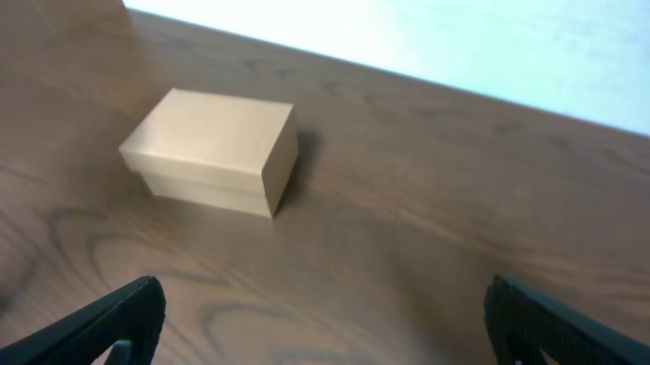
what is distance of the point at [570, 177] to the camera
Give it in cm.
About 49.7cm.
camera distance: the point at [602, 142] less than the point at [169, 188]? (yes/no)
No.
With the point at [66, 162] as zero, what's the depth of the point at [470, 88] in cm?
About 10.8cm.
